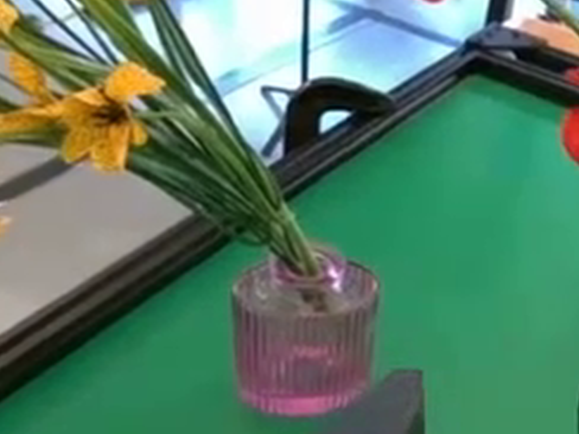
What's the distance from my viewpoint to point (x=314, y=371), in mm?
~346 mm
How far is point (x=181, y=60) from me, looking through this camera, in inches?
~10.3 in
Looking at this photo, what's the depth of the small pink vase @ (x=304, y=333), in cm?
~33.6 cm
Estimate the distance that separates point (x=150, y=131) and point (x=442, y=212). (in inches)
~12.3 in
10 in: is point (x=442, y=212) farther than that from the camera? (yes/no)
yes
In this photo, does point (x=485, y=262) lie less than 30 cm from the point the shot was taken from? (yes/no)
no
